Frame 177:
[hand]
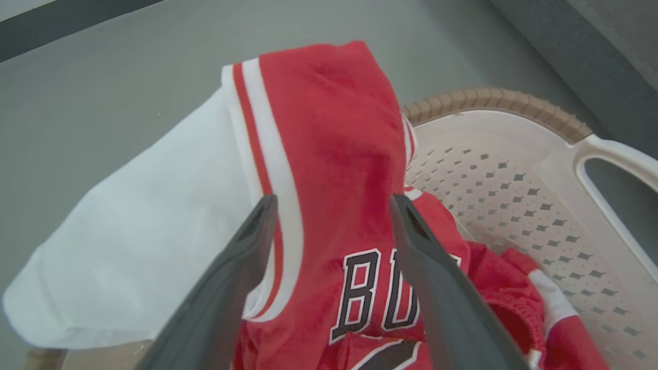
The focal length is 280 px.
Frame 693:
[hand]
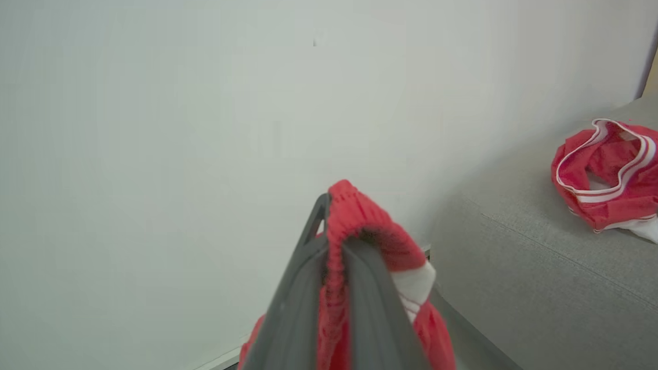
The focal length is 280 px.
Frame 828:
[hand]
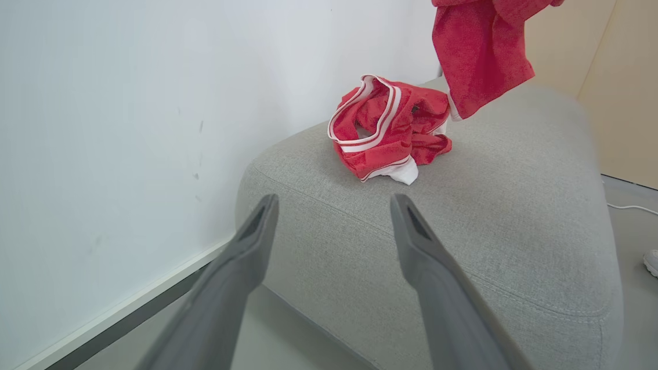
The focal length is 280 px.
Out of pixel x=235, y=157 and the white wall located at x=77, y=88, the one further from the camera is pixel x=235, y=157.
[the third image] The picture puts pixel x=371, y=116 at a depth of 15.8 inches.
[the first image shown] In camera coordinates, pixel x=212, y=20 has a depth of 13.1 inches.
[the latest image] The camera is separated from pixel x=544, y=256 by 11.4 inches.
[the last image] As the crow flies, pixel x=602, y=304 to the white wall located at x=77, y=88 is 26.2 inches.
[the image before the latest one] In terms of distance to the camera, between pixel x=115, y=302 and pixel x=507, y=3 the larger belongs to pixel x=507, y=3.
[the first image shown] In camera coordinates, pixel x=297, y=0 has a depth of 13.8 inches.
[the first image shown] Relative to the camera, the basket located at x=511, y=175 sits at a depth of 7.6 inches.
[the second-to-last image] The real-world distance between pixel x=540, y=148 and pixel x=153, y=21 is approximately 28.5 inches.
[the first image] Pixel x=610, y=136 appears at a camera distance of 10.7 inches.
